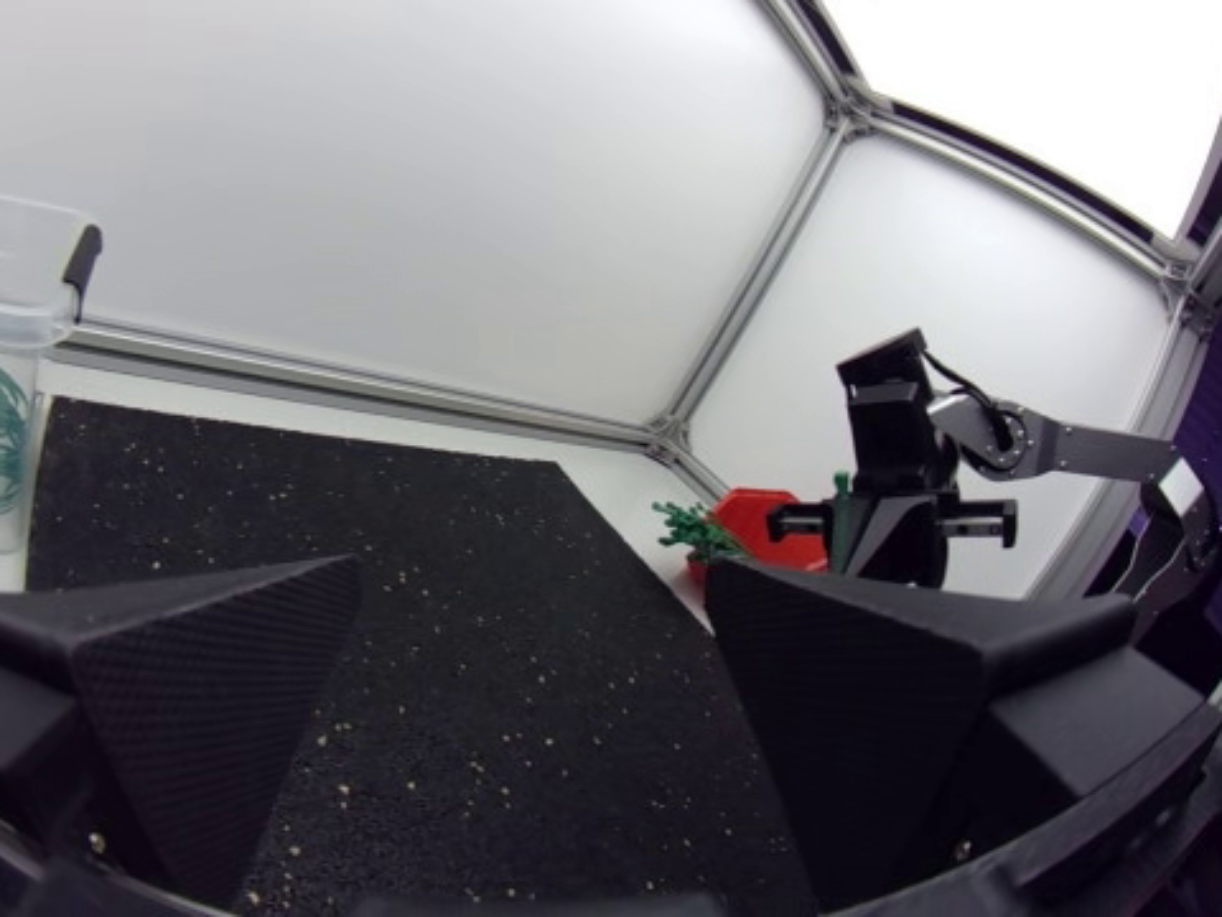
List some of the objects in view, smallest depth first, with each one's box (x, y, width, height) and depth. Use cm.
- black speckled rubber mat: [25, 400, 790, 514]; 36.3 cm
- red container: [710, 489, 117, 82]; 71.7 cm

